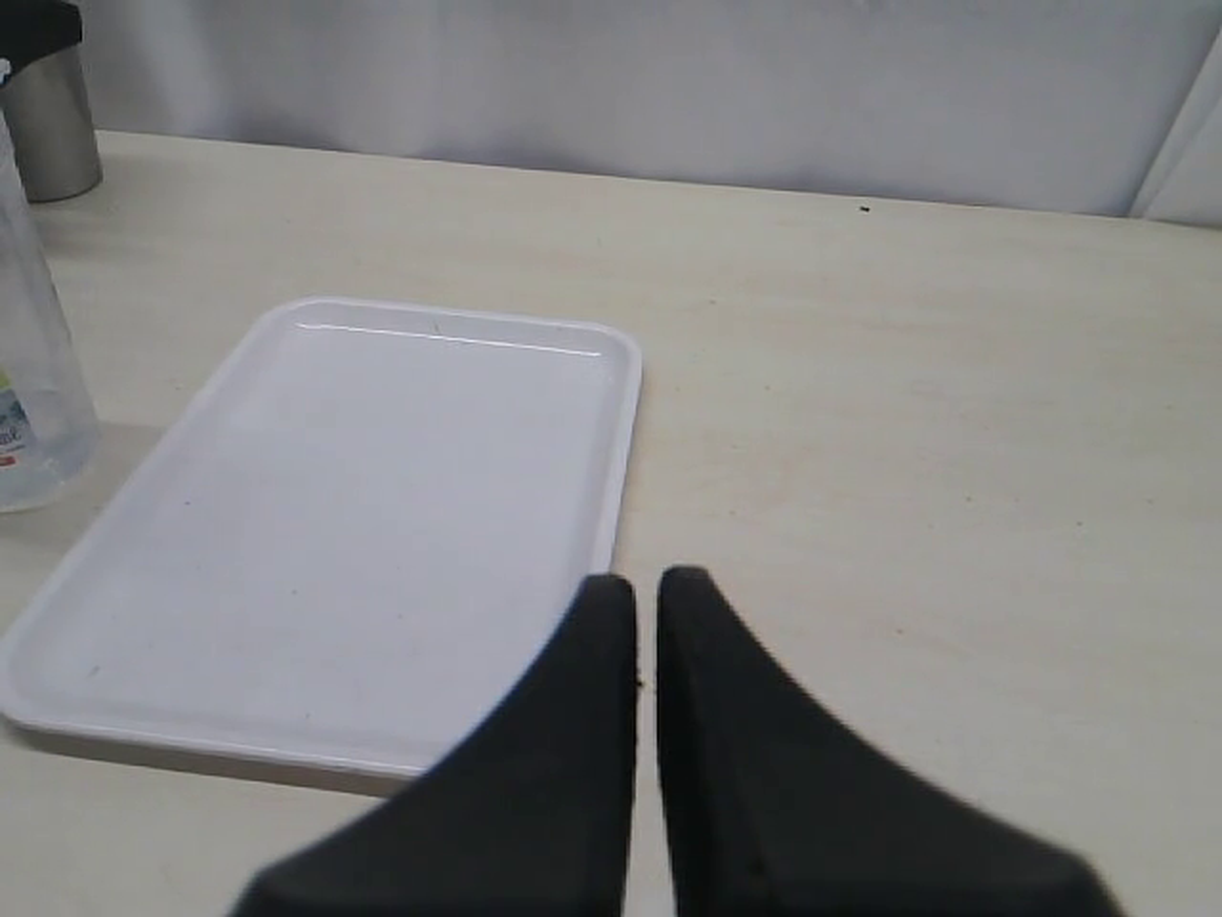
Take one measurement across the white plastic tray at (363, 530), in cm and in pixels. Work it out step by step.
Physical span ≈ 20.7 cm
Edge pixels: (114, 501), (608, 566)
Span in pixels = √((608 − 114)² + (566 − 501)²) = 498 px
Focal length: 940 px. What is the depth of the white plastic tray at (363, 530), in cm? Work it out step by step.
Distance = focal length × physical span ÷ span in pixels = 940 × 20.7 ÷ 498 = 39.1 cm
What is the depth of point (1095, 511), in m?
0.428
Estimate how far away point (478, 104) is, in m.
0.685
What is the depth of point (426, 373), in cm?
48.6
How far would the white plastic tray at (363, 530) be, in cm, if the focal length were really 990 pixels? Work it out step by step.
Distance = focal length × physical span ÷ span in pixels = 990 × 20.7 ÷ 498 = 41.2 cm
